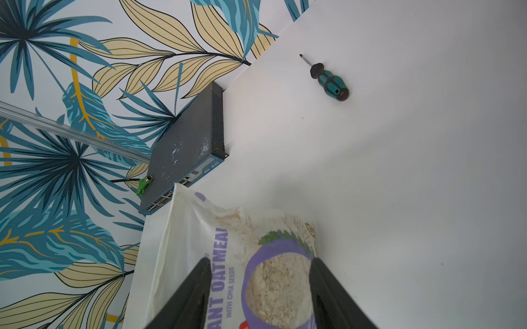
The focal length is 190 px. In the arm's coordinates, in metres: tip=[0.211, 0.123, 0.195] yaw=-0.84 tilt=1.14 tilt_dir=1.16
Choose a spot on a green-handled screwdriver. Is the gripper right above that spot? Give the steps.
Green-handled screwdriver: at (332, 82)
Where the gripper would land: (367, 271)
Offset right in the picture ≈ 0.021 m (measured parallel to the ground, though from here the point appears left of the landing spot)
Offset up in the picture ≈ 0.251 m
Picture right, in the arm's axes = (cos(yaw), sin(yaw)) = (cos(-0.84), sin(-0.84)) = (0.667, -0.745)
Picture up, in the arm's axes = (-sin(yaw), cos(yaw)) = (0.745, 0.667)
Move = offset right × picture right + offset up × picture up = 0.021 × (0.667, -0.745) + 0.251 × (0.745, 0.667) = (0.201, 0.152) m
Target = tip + move = (0.211, 0.123) + (0.201, 0.152) = (0.412, 0.275) m
Length of the move = √(0.201² + 0.152²) = 0.252 m
Lined up (within 0.02 m)? 0.252 ≥ 0.02, so no
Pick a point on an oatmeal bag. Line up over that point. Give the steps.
Oatmeal bag: at (257, 246)
Where the gripper would land: (367, 271)
Offset right in the picture ≈ -0.059 m
Offset up in the picture ≈ 0.019 m
Picture right, in the arm's axes = (cos(yaw), sin(yaw)) = (cos(-0.84), sin(-0.84)) = (0.667, -0.745)
Picture up, in the arm's axes = (-sin(yaw), cos(yaw)) = (0.745, 0.667)
Move = offset right × picture right + offset up × picture up = -0.059 × (0.667, -0.745) + 0.019 × (0.745, 0.667) = (-0.025, 0.057) m
Target = tip + move = (0.211, 0.123) + (-0.025, 0.057) = (0.186, 0.180) m
Length of the move = √((-0.025)² + 0.057²) = 0.062 m
Already lined up (within 0.02 m)? 0.062 ≥ 0.02, so no
